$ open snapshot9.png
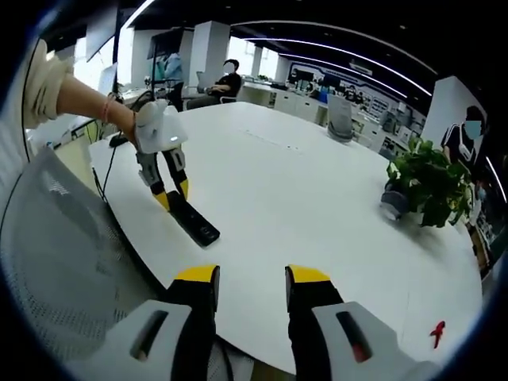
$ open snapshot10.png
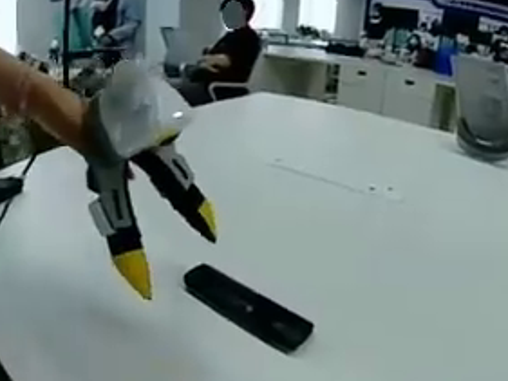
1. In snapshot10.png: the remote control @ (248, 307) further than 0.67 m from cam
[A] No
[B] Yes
A
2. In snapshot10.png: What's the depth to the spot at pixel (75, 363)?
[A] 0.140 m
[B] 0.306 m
B
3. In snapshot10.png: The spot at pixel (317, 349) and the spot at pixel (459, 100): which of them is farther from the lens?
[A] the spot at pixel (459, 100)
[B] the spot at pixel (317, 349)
A
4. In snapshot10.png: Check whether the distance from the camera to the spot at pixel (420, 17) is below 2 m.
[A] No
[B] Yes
A
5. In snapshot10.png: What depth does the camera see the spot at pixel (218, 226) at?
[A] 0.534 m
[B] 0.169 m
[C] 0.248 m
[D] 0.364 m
A
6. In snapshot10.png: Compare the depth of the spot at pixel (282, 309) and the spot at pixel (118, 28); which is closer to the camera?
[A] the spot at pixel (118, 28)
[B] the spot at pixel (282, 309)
B
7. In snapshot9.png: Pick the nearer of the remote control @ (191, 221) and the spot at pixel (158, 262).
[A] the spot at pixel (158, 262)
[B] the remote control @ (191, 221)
A
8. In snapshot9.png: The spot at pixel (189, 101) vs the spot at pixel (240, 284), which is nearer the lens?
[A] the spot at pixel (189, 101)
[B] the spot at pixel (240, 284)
B
